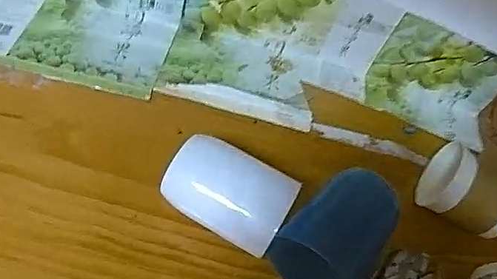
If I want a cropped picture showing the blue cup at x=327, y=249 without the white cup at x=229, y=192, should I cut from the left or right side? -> Left
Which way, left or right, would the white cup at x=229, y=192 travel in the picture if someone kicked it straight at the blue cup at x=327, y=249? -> Right
